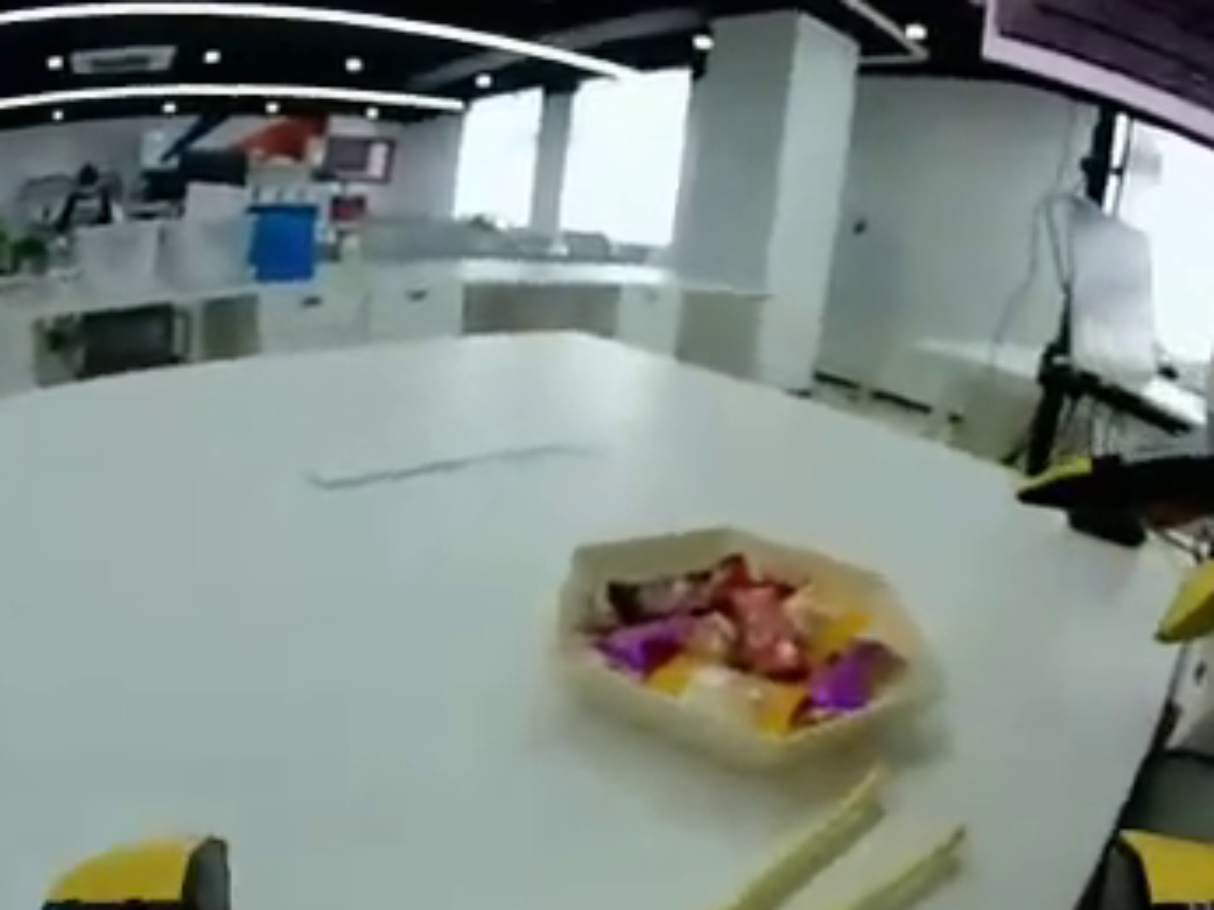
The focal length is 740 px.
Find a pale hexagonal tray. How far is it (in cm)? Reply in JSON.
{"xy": [666, 554], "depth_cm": 46.4}
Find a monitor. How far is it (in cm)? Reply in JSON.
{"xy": [1100, 5], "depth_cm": 68.7}
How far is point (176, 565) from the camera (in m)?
0.412
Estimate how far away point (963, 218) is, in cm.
431.7
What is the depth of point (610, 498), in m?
0.615
